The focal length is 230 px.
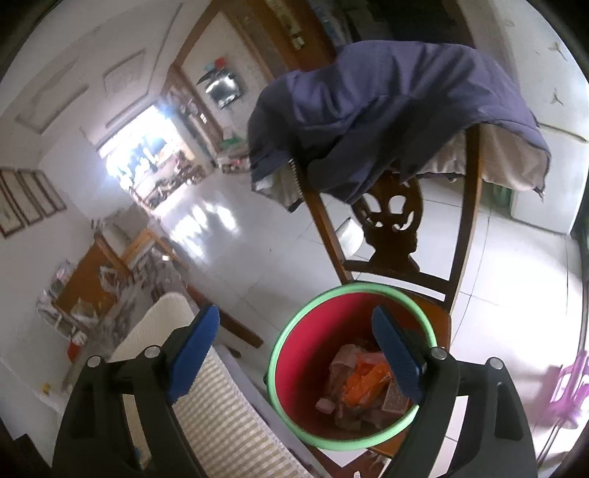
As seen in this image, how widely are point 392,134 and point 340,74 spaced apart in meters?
0.118

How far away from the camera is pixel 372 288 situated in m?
0.322

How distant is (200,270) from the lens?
1.961m

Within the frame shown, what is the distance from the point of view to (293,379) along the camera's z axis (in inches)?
13.48

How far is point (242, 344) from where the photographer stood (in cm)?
117.5

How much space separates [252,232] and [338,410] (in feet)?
5.789

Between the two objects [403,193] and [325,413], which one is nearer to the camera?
[325,413]

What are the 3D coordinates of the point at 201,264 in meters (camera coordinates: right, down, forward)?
(-0.884, 0.158, 2.024)

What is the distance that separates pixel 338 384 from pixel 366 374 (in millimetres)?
55

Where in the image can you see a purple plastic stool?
(567, 390)

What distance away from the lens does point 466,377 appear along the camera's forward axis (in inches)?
2.10

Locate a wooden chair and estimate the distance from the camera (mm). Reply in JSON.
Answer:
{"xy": [390, 235], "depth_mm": 465}

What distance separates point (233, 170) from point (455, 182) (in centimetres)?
318.7

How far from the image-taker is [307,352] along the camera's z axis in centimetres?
38.3

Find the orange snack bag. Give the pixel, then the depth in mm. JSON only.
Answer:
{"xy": [364, 379], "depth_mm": 285}

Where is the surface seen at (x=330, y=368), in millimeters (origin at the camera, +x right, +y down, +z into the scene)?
(67, 229, 385)

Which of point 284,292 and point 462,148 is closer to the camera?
point 462,148

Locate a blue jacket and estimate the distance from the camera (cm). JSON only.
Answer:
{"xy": [387, 110], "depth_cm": 25.3}

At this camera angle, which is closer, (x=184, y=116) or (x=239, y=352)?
(x=239, y=352)

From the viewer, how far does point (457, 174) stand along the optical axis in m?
0.335

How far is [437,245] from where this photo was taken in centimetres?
104.6
